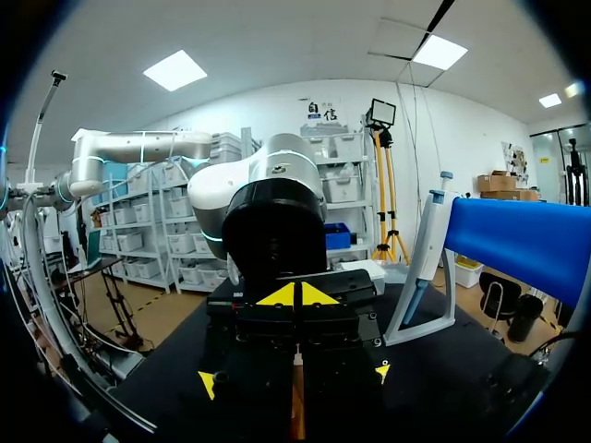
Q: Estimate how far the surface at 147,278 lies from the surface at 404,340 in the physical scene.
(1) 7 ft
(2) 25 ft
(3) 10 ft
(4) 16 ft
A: 3
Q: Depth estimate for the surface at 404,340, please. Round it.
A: 1 ft
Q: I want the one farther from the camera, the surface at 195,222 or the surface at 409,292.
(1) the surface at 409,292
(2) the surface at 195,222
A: 2
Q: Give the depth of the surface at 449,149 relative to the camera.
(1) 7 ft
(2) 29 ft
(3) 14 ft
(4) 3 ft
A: 1
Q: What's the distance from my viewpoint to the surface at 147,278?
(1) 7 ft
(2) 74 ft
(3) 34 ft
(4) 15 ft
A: 1
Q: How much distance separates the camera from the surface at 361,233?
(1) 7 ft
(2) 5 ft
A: 1
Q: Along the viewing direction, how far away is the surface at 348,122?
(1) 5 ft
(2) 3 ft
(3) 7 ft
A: 3
